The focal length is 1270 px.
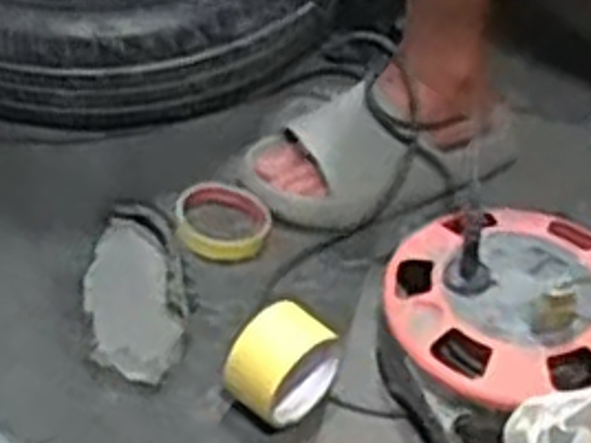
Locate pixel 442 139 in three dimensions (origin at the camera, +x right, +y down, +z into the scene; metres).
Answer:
(0.133, -0.075, 1.174)

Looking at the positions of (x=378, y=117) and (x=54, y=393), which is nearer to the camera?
(x=54, y=393)

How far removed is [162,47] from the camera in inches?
46.17

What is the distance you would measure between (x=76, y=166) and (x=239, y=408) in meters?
0.33

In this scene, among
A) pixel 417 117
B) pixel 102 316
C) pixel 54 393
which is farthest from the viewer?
pixel 417 117

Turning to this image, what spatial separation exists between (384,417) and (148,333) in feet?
0.68

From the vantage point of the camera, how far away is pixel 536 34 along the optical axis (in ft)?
4.43

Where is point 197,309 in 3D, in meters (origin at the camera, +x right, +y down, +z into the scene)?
(-0.084, 0.075, 1.083)

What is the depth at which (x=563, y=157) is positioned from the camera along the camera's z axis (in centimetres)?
127.6

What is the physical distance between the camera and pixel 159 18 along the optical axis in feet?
3.81

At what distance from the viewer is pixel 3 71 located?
118.2 centimetres

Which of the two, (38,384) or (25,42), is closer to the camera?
(38,384)

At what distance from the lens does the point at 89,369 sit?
1.02 meters

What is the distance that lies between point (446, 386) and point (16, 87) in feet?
1.67

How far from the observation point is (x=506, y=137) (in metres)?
1.27

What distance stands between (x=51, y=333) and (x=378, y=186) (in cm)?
32.7

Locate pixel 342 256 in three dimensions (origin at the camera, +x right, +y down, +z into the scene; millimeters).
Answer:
(42, 32, 1151)

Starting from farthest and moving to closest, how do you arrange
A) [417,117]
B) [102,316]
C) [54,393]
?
[417,117], [102,316], [54,393]

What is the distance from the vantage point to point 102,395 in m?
1.00

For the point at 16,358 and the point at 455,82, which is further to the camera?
the point at 455,82

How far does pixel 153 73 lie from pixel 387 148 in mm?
230

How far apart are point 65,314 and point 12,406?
0.418 ft

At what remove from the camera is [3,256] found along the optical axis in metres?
1.09
